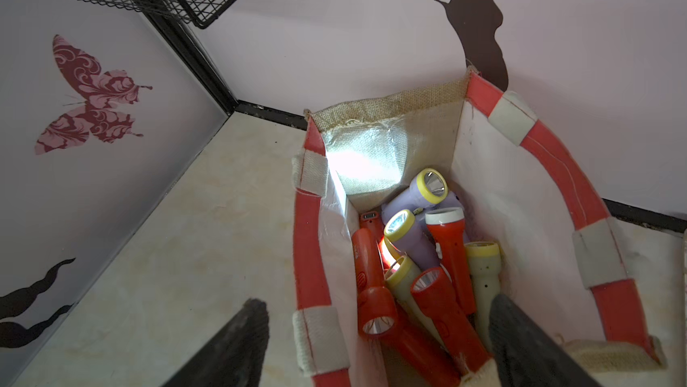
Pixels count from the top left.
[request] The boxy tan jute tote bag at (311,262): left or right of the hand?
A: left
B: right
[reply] A: left
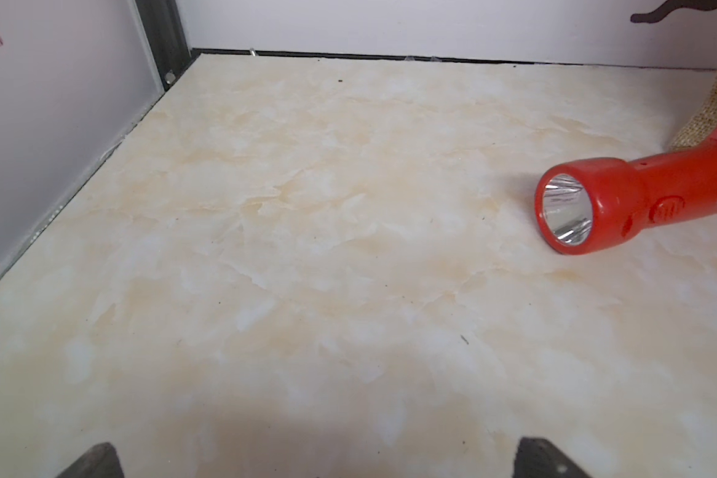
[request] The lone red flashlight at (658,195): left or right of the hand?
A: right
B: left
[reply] A: right
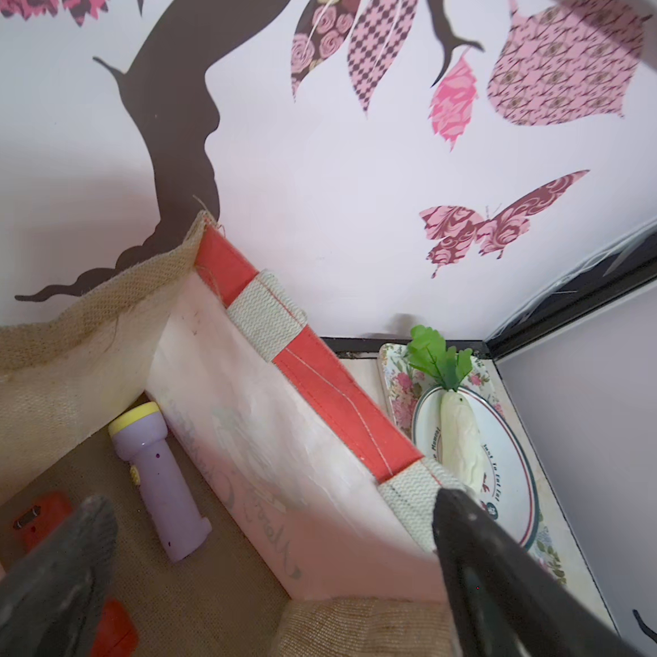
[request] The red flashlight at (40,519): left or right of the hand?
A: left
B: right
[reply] A: left
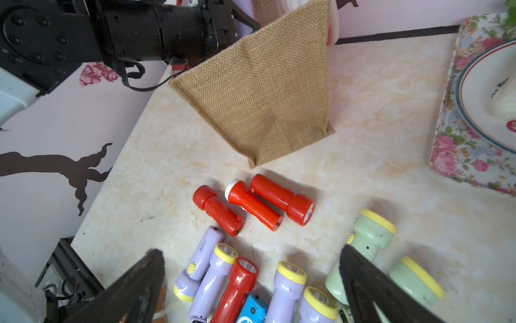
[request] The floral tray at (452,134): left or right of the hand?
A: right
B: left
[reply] A: right
